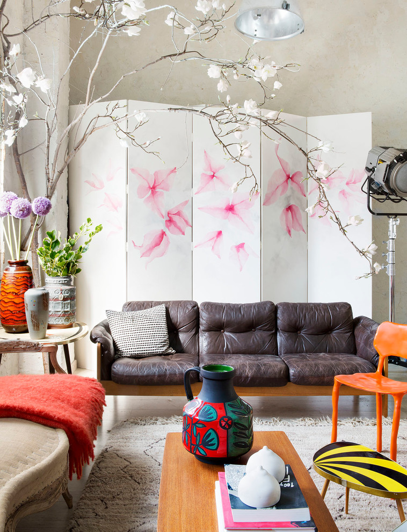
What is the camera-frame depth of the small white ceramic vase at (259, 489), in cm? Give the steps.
Edge pixels: (237, 488), (280, 488)
Real size across the view ≈ 11.2 cm
Size in pixels = 280 - 237 = 43 px
Focal length ≈ 440 px
Distance = focal length × real size / size in pixels = 440 × 11.2 / 43 = 114.6 cm
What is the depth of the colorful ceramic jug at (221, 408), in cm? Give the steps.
Edge pixels: (217, 364), (217, 463)
Real size across the view ≈ 31.8 cm
Size in pixels = 463 - 364 = 99 px
Distance = focal length × real size / size in pixels = 440 × 31.8 / 99 = 141.3 cm
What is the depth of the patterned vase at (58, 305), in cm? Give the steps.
Edge pixels: (60, 276), (61, 328)
Real size across the view ≈ 32.6 cm
Size in pixels = √((61 - 60)² + (328 - 276)²) = 52 px
Distance = focal length × real size / size in pixels = 440 × 32.6 / 52 = 275.8 cm
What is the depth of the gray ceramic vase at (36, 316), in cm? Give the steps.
Edge pixels: (36, 287), (38, 339)
Real size across the view ≈ 28.9 cm
Size in pixels = √((38 - 36)² + (339 - 287)²) = 52 px
Distance = focal length × real size / size in pixels = 440 × 28.9 / 52 = 244.5 cm
